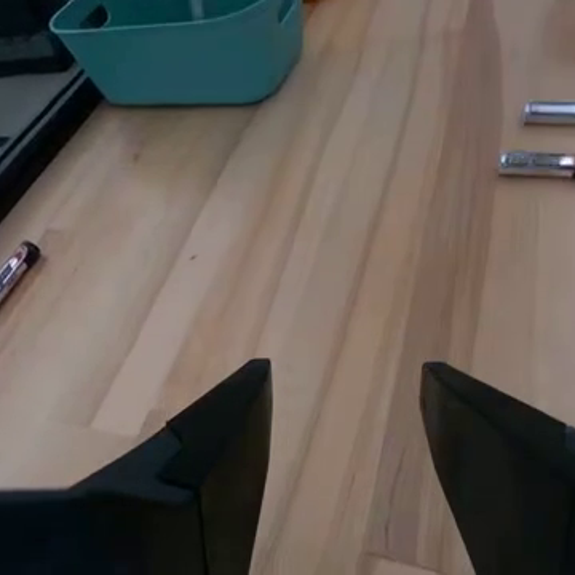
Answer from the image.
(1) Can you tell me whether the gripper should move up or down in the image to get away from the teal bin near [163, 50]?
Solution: down
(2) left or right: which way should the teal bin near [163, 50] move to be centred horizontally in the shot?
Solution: right
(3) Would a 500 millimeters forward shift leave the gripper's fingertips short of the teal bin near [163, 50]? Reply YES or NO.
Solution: NO
